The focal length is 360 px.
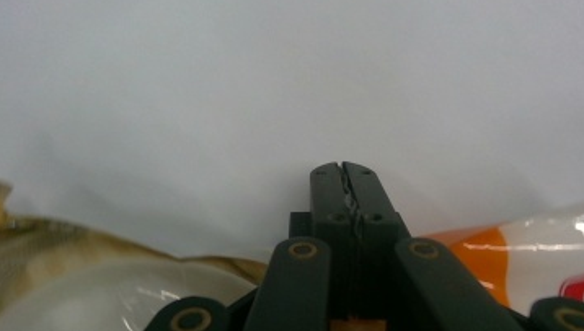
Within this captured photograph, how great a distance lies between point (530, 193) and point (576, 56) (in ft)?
0.231

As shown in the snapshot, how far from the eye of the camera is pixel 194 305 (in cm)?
6.2

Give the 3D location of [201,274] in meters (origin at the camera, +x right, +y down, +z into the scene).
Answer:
(-0.024, 0.030, 0.096)

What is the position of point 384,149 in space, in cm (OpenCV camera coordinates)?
(3.5, -0.6, 13.5)

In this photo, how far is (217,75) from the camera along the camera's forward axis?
13.2cm

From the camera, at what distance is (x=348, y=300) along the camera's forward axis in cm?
7.7

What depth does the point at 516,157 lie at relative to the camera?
0.139 metres

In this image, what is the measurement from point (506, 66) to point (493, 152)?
0.133 feet

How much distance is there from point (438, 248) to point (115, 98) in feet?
0.373

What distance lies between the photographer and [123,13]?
0.133m

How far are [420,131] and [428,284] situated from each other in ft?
0.288

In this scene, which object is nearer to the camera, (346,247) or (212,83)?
(346,247)

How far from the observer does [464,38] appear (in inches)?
5.88

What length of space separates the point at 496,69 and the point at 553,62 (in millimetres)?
29

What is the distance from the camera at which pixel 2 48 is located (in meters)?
0.123

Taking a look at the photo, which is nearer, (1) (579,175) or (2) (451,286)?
(2) (451,286)

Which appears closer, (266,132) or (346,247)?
(346,247)

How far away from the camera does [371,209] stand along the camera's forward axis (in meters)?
0.082

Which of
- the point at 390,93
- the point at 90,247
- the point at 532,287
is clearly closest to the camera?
the point at 90,247

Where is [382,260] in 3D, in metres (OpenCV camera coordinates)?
(0.020, 0.021, 0.077)

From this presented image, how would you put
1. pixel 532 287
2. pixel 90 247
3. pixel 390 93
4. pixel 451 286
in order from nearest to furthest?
pixel 451 286 < pixel 90 247 < pixel 532 287 < pixel 390 93

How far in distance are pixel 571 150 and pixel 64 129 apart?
0.195m

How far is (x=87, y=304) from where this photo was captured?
90 millimetres
